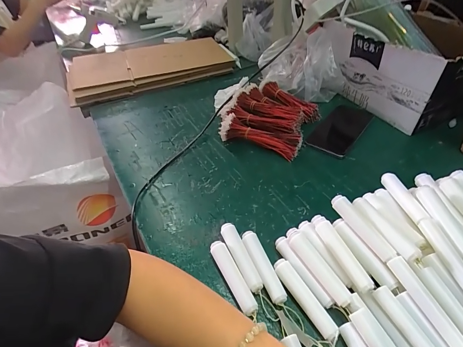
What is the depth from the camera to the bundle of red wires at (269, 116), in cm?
53.9
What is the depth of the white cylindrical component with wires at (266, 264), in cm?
32.3
